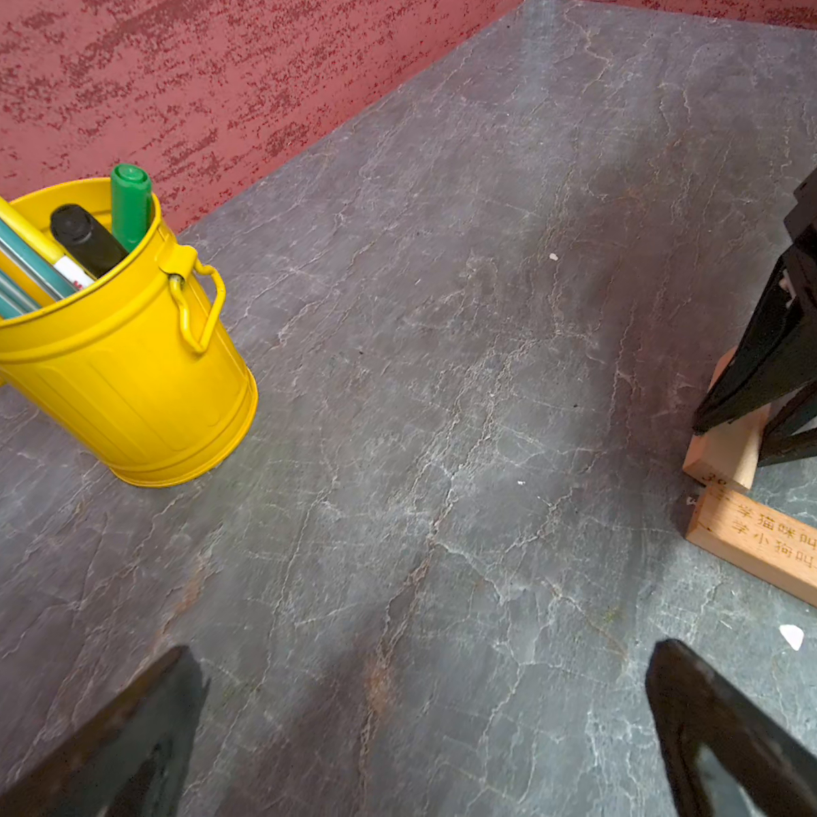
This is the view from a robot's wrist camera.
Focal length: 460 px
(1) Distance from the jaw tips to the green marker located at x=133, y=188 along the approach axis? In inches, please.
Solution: 5.6 inches
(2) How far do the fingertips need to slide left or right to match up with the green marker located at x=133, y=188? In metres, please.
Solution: Left by 0.120 metres
